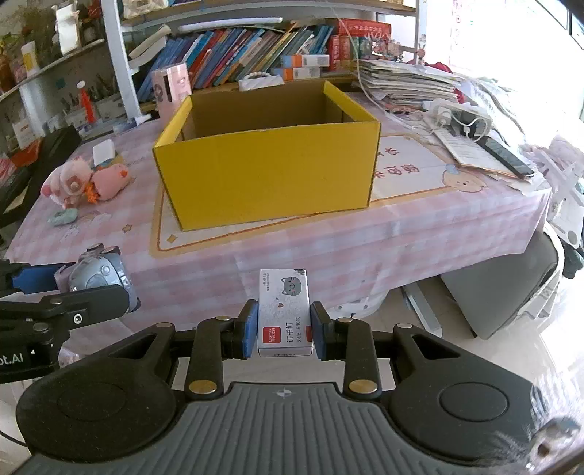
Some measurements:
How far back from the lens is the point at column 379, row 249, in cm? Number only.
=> 35.5
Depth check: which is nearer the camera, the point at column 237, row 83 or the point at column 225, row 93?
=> point at column 225, row 93
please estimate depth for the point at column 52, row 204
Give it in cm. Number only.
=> 41.8
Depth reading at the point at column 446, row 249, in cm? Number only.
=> 40.0
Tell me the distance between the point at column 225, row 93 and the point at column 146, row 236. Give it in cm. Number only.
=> 27.0
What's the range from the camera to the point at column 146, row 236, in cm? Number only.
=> 32.5
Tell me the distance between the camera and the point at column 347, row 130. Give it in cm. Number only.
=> 25.9
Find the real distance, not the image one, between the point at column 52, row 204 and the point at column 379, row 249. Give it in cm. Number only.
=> 62.2
